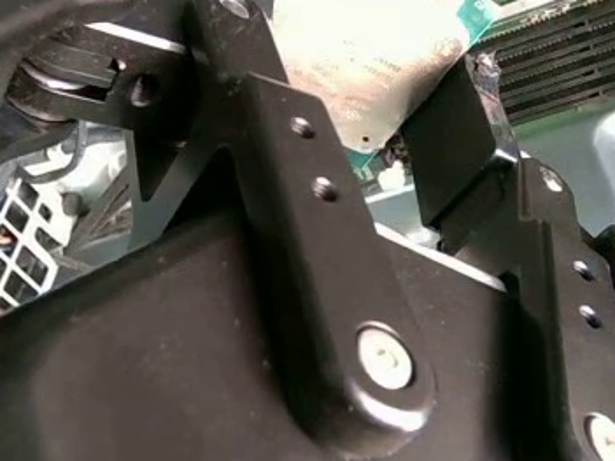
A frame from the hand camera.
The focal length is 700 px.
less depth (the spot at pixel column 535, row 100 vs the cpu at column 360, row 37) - The cpu at column 360, row 37.
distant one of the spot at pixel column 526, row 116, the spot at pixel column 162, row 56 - The spot at pixel column 526, row 116.
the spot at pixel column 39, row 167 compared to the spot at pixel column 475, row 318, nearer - The spot at pixel column 475, row 318.
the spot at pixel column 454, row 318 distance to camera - 9 cm.
